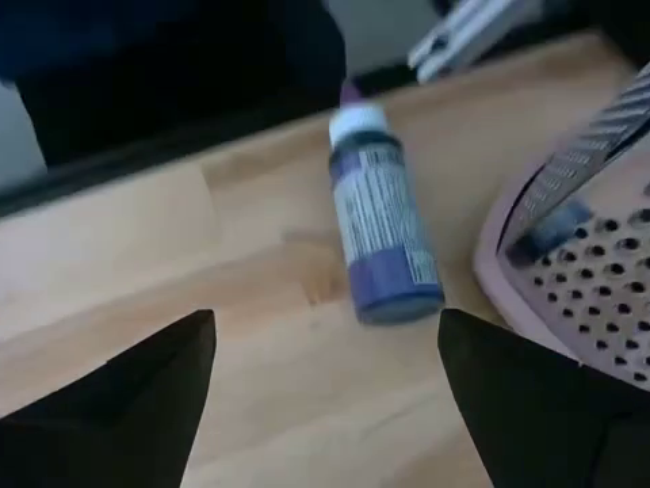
**Depth of the small bottle located at x=379, y=222 from the viewer, in centimetres? Number only.**
16.8

**Estimate the distance from the camera to point x=421, y=312. (Unit: centimetres) Number only.**
17.5

**Give me the range from the camera to point x=243, y=266. (Unit: centimetres) Number only.**
19.9

**What's farther from the viewpoint: point x=328, y=392 or point x=266, y=122?**
point x=266, y=122

